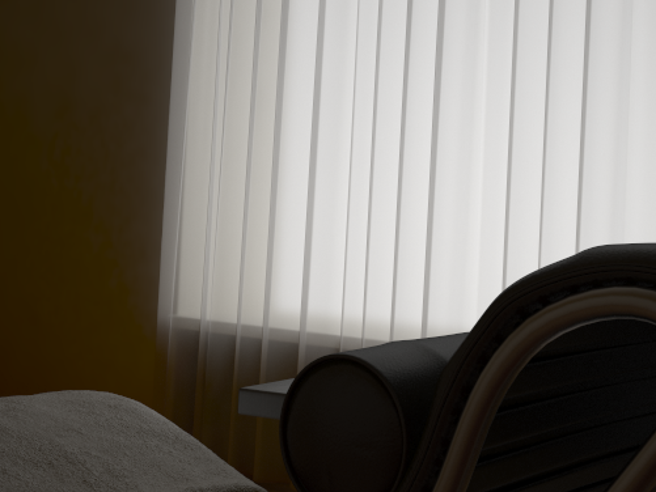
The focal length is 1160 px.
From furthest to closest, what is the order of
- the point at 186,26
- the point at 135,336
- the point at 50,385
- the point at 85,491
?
the point at 50,385, the point at 135,336, the point at 186,26, the point at 85,491

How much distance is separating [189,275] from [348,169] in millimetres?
681

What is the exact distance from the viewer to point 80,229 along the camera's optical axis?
13.6 ft

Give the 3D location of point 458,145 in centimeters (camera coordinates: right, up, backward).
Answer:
(34, 26, -301)

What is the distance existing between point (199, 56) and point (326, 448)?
2864mm

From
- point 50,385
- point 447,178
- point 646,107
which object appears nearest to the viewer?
point 646,107

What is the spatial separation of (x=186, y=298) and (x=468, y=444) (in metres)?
2.89

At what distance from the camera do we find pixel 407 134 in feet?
10.2

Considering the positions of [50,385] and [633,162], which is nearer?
[633,162]

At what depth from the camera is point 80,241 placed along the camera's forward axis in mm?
4142

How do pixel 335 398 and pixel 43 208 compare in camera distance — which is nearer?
pixel 335 398

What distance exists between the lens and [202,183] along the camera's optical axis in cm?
365

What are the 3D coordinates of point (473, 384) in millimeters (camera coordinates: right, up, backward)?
(106, -101, -843)

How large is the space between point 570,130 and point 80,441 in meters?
1.58

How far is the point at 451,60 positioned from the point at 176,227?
1138 mm

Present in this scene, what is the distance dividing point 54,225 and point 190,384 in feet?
3.04

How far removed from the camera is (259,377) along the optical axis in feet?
11.2

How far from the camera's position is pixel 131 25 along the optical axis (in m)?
3.99

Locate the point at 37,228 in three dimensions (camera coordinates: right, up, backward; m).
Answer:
(-1.04, 0.07, -4.30)

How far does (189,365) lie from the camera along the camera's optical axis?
3678mm

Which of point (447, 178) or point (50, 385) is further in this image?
point (50, 385)

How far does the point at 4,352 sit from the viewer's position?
4407 millimetres

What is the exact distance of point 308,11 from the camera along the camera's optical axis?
338 cm
